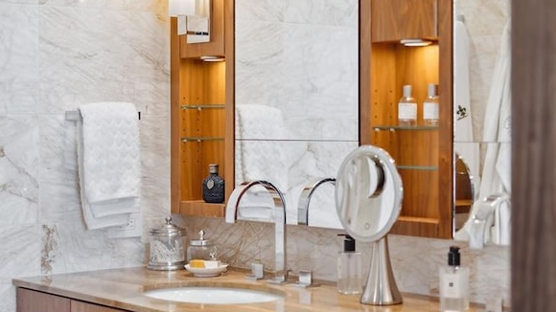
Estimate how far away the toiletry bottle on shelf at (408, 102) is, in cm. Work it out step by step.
Edge pixels: (407, 84), (407, 125)
Real size ≈ 9.8 cm
Size in the image = 125 - 84 = 41 px
Focal length ≈ 1000 px
Distance = focal length × real size / size in the image = 1000 × 9.8 / 41 = 239.0 cm
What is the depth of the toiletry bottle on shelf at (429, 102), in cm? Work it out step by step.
Edge pixels: (430, 83), (430, 126)
Real size ≈ 10.0 cm
Size in the image = 126 - 83 = 43 px
Distance = focal length × real size / size in the image = 1000 × 10.0 / 43 = 232.6 cm
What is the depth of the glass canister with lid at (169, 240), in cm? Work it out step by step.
Edge pixels: (168, 216), (168, 271)
Real size ≈ 16.4 cm
Size in the image = 271 - 216 = 55 px
Distance = focal length × real size / size in the image = 1000 × 16.4 / 55 = 298.2 cm
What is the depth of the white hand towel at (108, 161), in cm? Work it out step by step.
Edge pixels: (107, 103), (111, 229)
Real size ≈ 36.8 cm
Size in the image = √((111 - 107)² + (229 - 103)²) = 126 px
Distance = focal length × real size / size in the image = 1000 × 36.8 / 126 = 292.1 cm
